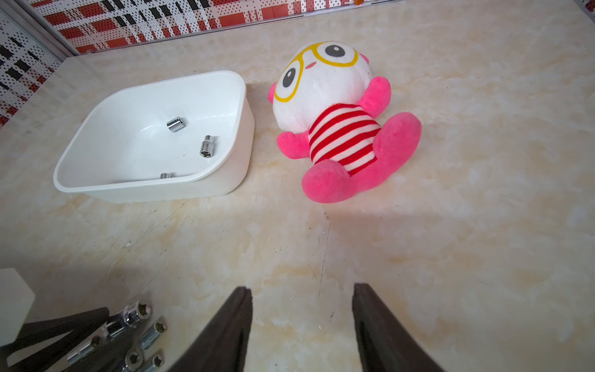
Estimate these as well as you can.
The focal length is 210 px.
side offset from the fingertips to the small chrome socket seen at (207,148) - left 13.5 centimetres
side offset from the fingertips to the pink plush doll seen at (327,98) - right 2.8 centimetres
approach-axis distance from the fingertips to the small chrome socket seen at (207,148) - 23.0 centimetres
vertical fingertip jog to the pink plush doll in wrist frame - up 6.5 centimetres
the pink plush doll depth (from camera) - 21.1 centimetres
